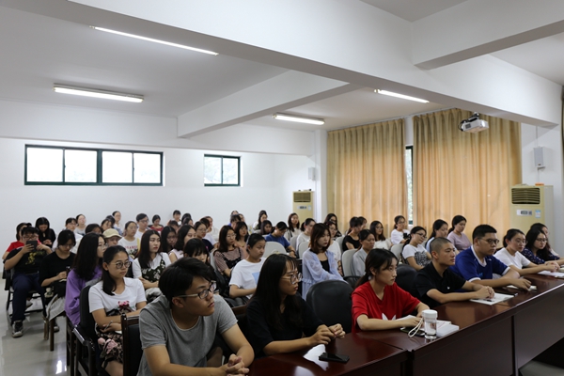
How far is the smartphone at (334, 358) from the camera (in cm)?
176.6
